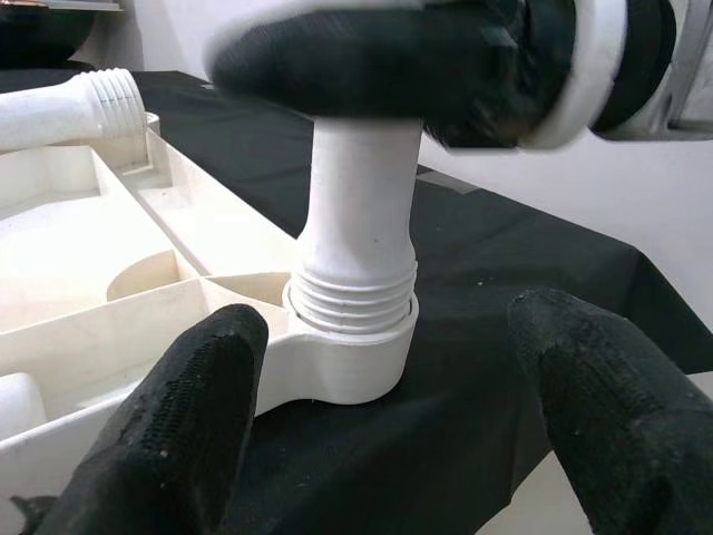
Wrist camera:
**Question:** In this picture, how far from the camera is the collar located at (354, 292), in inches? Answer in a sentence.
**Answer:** Relative to the camera, the collar located at (354, 292) sits at a depth of 6.8 in.

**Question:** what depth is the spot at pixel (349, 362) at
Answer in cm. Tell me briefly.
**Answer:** The spot at pixel (349, 362) sits 18.7 cm from the camera.

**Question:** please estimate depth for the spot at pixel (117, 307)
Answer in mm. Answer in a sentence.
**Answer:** The distance from the camera to the spot at pixel (117, 307) is 194 mm.

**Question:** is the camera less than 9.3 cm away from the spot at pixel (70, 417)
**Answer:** no

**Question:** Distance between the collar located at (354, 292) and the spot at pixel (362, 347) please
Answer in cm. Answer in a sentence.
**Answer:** Measured point to point, the collar located at (354, 292) and the spot at pixel (362, 347) are 2.3 cm apart.

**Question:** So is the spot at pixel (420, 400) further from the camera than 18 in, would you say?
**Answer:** no

